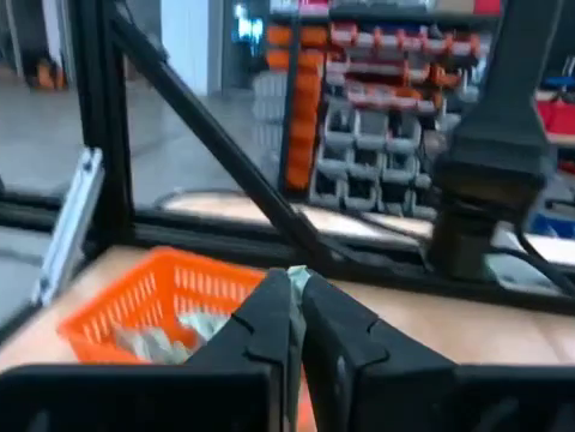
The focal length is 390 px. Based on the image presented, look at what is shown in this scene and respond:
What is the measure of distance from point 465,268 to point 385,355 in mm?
356

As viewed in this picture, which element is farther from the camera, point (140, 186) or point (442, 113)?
point (140, 186)

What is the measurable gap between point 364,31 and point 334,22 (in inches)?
5.92

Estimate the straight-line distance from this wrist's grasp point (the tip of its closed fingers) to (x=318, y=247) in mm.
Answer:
279

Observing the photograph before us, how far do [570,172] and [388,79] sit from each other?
254.7 cm

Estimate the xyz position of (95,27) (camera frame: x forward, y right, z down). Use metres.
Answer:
(0.323, -0.168, -0.165)

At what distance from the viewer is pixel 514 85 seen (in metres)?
0.322

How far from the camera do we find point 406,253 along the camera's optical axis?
1.376ft

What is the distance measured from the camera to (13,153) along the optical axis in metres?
3.147

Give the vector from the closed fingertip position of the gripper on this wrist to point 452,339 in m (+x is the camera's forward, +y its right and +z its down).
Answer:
(0.223, 0.135, 0.083)

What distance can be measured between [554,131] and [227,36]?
3.738 metres

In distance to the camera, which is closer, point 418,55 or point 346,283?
point 346,283

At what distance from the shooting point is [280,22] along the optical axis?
7.186 feet

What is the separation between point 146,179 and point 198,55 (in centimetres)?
256.2

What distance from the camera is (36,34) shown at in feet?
15.938

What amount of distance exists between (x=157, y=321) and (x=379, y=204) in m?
1.901

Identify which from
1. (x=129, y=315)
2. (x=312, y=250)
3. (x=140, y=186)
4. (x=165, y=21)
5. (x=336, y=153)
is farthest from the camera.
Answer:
(x=165, y=21)

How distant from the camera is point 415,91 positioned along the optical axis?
1.884m

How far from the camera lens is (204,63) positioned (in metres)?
4.666

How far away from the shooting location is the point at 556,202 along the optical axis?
2956 millimetres

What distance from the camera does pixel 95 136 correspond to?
36.0cm

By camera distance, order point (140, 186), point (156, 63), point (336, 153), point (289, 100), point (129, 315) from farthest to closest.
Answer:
1. point (140, 186)
2. point (289, 100)
3. point (336, 153)
4. point (156, 63)
5. point (129, 315)

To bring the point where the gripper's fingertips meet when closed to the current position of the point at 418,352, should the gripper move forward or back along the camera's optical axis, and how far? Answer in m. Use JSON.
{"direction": "back", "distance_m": 0.047}

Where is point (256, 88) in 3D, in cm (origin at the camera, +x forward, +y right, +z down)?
(235.7, -19.2, -77.7)

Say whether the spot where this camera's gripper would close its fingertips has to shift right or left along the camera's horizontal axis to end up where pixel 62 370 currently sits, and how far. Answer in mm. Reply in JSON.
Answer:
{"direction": "left", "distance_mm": 21}

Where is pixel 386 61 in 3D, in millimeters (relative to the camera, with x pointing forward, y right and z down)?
(1895, 465, -733)

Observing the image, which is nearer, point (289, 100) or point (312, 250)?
point (312, 250)
